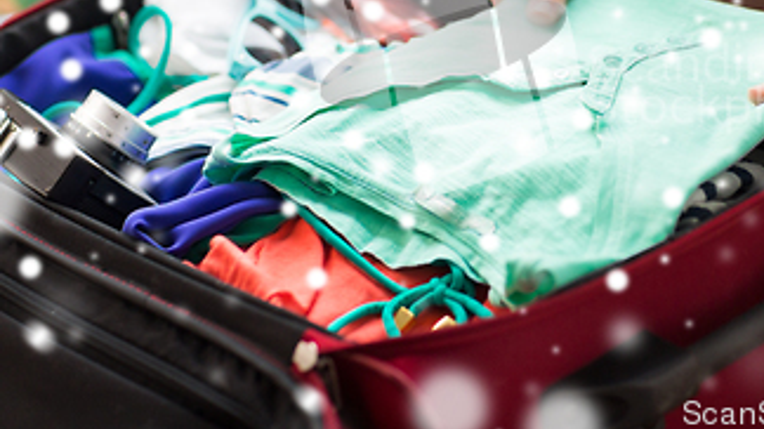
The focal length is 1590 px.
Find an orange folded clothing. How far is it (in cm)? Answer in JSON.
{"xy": [314, 279], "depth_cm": 85.4}
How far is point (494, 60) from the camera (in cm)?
95.8
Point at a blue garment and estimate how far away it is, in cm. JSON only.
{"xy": [527, 135], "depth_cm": 88.4}
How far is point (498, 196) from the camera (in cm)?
85.3
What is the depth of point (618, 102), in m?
0.899
